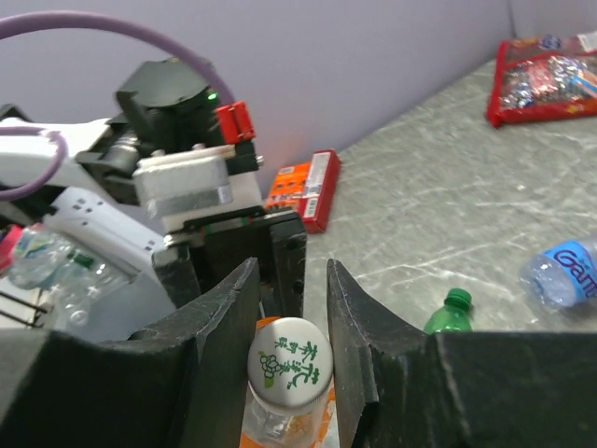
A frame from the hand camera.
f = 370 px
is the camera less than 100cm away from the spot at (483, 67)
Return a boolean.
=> True
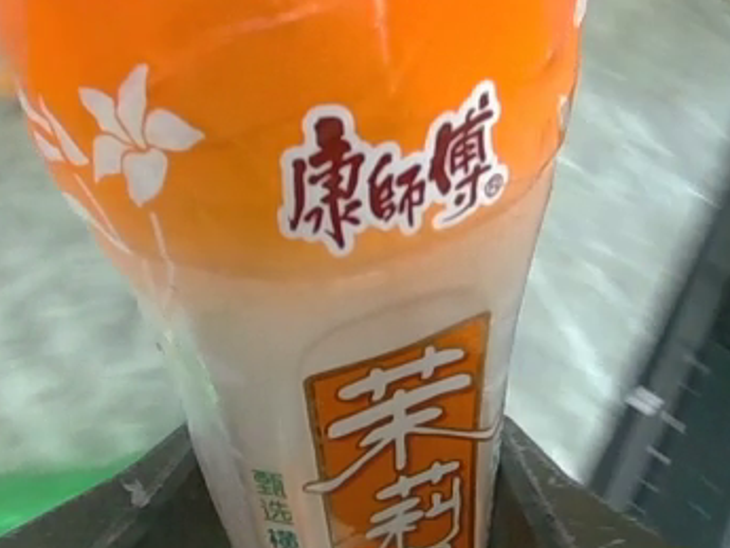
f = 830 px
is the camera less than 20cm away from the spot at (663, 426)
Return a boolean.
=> False
